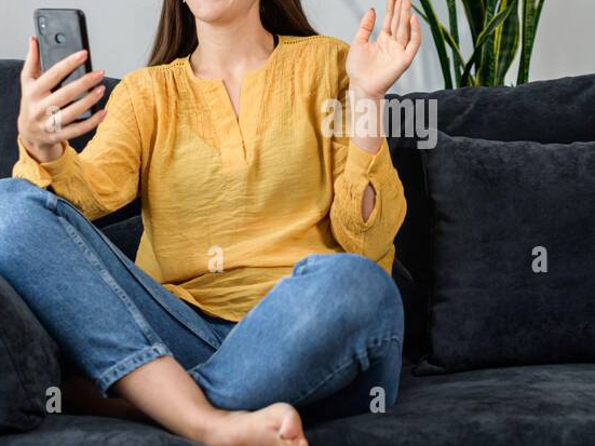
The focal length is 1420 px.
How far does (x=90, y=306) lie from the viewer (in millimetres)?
1911

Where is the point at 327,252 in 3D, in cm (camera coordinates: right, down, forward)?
(5, 4, 218)

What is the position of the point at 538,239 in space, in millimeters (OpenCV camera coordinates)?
(377, 26, 2209)

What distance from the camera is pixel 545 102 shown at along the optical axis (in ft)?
7.99

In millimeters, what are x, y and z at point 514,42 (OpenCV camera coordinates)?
(478, -397, 3098)

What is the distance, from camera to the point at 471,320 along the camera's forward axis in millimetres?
2210

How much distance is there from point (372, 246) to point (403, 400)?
0.25m

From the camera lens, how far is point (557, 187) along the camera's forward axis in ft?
7.31

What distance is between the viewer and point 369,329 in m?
1.86

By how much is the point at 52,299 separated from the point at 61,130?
24 cm

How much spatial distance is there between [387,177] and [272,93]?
0.82 feet

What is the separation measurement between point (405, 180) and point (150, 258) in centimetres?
47

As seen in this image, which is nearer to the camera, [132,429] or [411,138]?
[132,429]

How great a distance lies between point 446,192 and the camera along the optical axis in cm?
227

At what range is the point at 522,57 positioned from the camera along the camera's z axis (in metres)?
3.11

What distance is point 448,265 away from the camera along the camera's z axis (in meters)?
2.25

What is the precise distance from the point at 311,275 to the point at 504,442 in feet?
1.10

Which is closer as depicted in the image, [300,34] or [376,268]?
[376,268]

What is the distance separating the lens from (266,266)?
7.05 ft

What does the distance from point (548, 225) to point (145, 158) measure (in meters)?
0.64
